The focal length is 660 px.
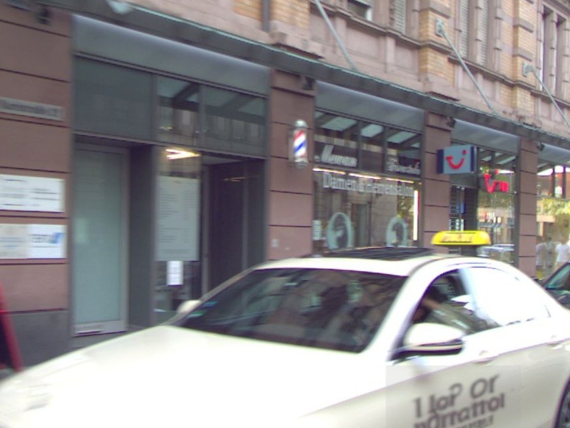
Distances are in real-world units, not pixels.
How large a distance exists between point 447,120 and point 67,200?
8.59 meters

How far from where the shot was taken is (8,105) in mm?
6525

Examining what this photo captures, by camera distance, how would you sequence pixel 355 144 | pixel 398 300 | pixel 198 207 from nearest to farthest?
pixel 398 300 → pixel 198 207 → pixel 355 144

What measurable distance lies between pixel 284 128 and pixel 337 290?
5429mm

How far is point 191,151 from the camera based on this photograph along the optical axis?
8.58m

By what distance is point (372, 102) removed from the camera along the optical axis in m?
11.7

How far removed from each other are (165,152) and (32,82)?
213 cm

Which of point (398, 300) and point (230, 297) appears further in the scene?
point (230, 297)

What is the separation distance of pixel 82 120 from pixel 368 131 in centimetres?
787

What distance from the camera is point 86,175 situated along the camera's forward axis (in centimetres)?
793

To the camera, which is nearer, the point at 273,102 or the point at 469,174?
the point at 273,102

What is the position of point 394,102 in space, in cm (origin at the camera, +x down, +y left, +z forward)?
(-189, -189, 1229)

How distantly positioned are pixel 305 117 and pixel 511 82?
8137mm

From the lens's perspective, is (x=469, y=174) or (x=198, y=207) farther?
(x=469, y=174)

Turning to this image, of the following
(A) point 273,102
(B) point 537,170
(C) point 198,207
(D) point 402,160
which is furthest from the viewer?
(B) point 537,170

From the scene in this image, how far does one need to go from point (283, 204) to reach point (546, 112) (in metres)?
10.8

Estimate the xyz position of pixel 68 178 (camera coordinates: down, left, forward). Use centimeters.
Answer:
(-42, 261, 770)

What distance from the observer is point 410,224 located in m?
13.2

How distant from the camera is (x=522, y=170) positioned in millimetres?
16455

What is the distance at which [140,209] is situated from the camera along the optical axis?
8.21 metres

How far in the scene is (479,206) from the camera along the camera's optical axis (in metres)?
17.0

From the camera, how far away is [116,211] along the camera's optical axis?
26.9 feet

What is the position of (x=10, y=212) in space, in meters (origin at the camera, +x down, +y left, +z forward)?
(-0.02, 2.86, 6.57)
